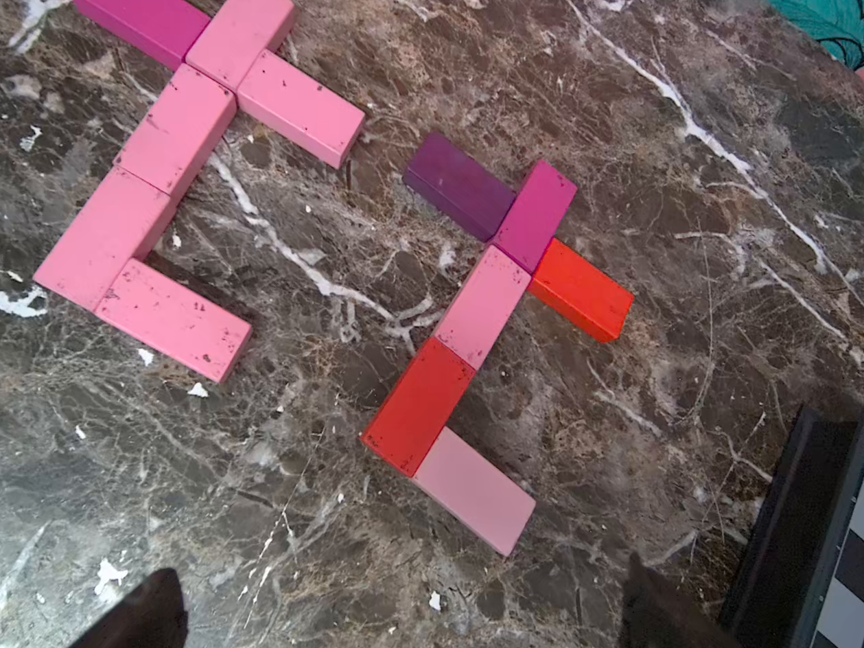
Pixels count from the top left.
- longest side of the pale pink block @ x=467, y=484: 5.9 centimeters
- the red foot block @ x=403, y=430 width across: 3.1 centimeters
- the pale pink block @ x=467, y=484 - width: 2.9 centimeters
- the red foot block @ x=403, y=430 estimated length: 6.0 centimeters
